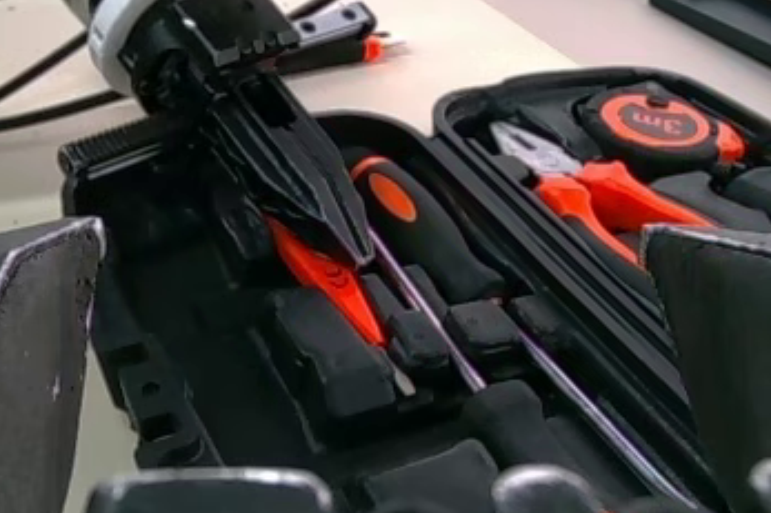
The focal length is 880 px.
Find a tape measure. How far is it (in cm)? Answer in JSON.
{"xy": [649, 127], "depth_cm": 36.7}
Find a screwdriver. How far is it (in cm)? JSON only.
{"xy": [432, 243], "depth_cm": 29.4}
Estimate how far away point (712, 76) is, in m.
0.497
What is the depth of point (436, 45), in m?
0.499
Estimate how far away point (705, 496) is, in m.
0.198
